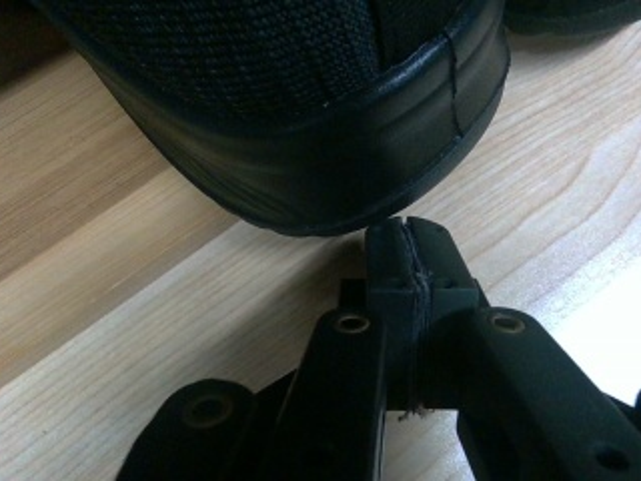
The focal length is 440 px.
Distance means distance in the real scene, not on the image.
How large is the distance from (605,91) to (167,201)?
130 millimetres

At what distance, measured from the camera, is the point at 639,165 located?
11.5 cm

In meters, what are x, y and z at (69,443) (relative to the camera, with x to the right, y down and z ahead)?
(-0.065, 0.053, 0.119)

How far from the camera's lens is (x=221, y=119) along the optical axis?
0.08 m

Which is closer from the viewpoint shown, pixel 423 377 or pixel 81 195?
pixel 423 377

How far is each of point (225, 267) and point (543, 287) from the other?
0.287 ft

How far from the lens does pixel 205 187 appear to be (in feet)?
0.36

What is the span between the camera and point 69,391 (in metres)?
0.12

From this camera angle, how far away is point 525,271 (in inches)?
4.43

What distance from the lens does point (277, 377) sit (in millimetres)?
115

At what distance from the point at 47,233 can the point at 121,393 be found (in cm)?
4.9

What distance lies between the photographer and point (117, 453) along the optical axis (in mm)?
116

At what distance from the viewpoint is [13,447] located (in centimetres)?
12.1

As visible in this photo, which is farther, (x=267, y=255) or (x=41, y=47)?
(x=41, y=47)

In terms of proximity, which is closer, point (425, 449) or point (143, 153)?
point (425, 449)

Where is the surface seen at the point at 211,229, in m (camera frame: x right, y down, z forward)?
(-0.030, -0.003, 0.123)

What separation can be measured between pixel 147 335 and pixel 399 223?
0.08 m
